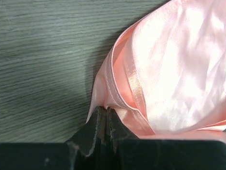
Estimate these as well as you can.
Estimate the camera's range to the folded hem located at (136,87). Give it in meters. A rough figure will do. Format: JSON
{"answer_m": 0.17}
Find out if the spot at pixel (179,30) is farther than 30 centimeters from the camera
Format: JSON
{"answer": false}
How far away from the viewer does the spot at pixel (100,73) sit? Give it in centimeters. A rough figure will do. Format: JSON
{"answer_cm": 14}
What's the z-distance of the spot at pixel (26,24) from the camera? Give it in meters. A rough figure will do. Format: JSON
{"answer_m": 0.11}
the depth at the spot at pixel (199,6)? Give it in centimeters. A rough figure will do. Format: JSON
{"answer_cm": 18}
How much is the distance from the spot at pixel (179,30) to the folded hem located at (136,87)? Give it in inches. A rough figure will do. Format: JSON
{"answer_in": 3}
